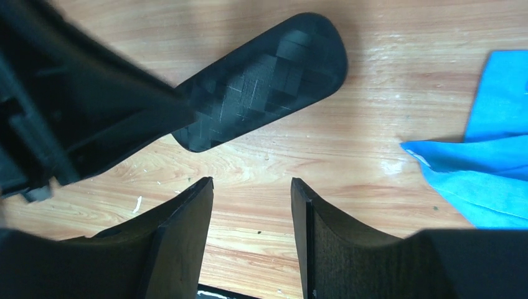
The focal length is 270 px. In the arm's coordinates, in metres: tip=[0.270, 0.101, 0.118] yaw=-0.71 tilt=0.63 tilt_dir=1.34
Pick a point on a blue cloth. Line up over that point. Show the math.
Blue cloth: pixel (476, 169)
Going straight down, the gripper lands at: (290, 137)
Offset right in the image ≈ 0.138 m
Offset up in the image ≈ -0.008 m
Image right, in the arm's axes = (cos(yaw), sin(yaw)) = (cos(-0.71), sin(-0.71)) = (0.758, -0.652)
Image up, in the arm's axes = (-sin(yaw), cos(yaw)) = (0.652, 0.758)
Move = offset right × image right + offset up × image up = 0.138 × (0.758, -0.652) + (-0.008) × (0.652, 0.758) = (0.099, -0.096) m
Target = tip + move = (0.270, 0.101) + (0.099, -0.096) = (0.369, 0.005) m
Distance to move = √(0.099² + (-0.096)²) = 0.138 m
Already lined up (within 0.02 m)? 0.138 ≥ 0.02, so no
